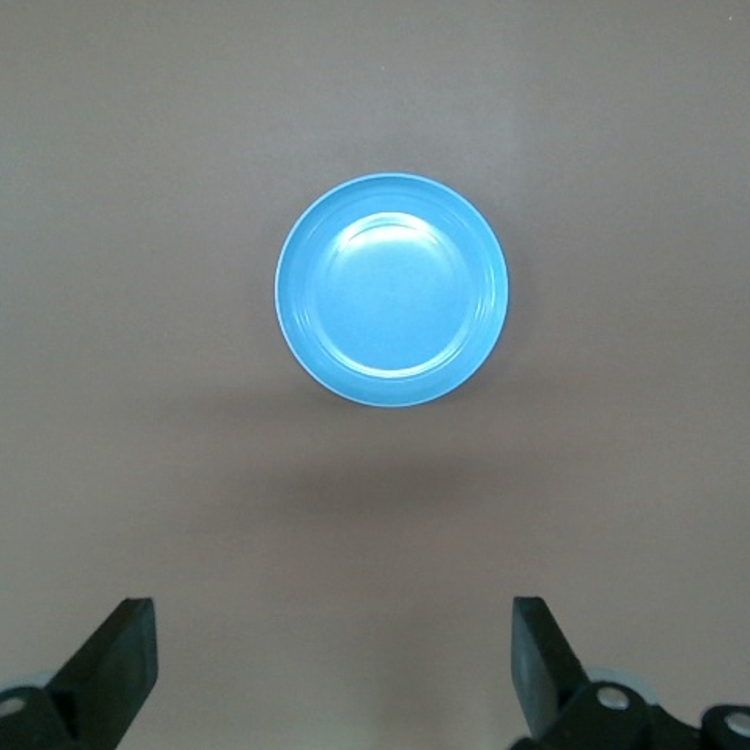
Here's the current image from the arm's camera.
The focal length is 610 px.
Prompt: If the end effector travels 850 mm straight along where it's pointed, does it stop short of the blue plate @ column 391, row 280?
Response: Nope.

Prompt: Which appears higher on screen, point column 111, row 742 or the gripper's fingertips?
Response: The gripper's fingertips.

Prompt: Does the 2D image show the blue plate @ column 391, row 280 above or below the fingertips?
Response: Above.

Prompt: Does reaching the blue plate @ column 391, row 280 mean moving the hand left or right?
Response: Right.

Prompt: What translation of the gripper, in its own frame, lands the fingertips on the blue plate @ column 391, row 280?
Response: 25 mm to the right, 118 mm up and 373 mm forward.

